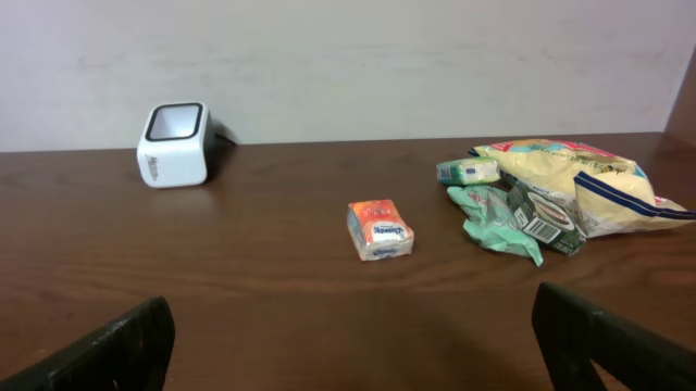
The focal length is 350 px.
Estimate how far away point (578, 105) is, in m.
0.605
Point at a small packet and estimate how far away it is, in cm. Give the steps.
Pixel: (377, 228)
Endpoints: (350, 234), (404, 224)
Size in the image = sqrt((404 - 350)**2 + (234 - 224)**2) = 55 px
Actual size ~ 6.1 cm
Depth = focal length * actual size / size in the image = 350 * 6.1 / 55 = 38.8 cm
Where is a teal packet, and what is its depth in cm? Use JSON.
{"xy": [492, 228], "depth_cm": 36.4}
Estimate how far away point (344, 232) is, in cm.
40.0
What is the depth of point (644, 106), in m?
0.609
